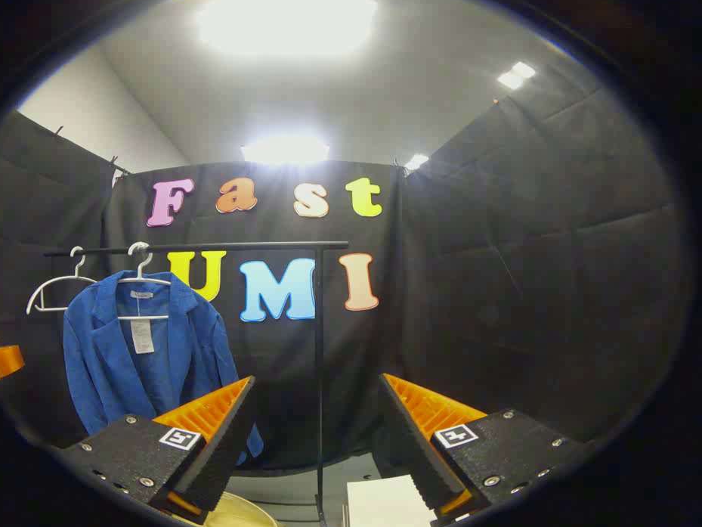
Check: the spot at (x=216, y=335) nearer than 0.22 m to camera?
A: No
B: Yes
A: No
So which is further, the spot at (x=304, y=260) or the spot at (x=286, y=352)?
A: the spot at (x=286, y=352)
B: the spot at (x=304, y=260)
B: the spot at (x=304, y=260)
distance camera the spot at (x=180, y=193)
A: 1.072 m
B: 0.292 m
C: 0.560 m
A: 1.072 m
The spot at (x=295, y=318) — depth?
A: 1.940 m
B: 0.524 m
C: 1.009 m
C: 1.009 m
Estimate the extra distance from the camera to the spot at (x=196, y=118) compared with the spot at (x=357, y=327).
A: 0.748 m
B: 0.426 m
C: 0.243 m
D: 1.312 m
A: 0.748 m
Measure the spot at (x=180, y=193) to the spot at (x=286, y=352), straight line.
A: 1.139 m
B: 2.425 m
A: 1.139 m
